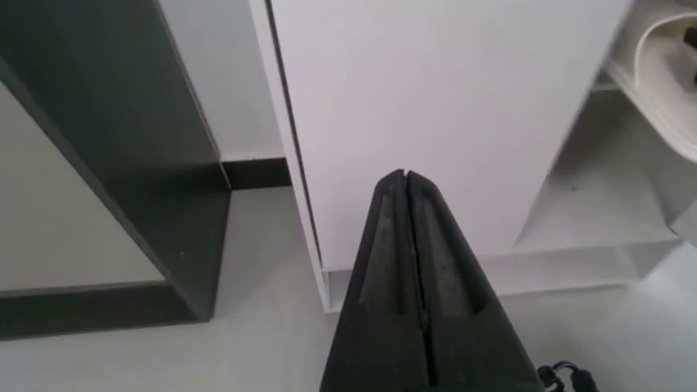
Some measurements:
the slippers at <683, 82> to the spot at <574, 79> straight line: 15.8 cm
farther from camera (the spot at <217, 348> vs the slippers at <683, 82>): the spot at <217, 348>
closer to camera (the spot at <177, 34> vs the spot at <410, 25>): the spot at <410, 25>
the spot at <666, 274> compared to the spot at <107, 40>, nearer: the spot at <107, 40>
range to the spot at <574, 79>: 33.3 cm
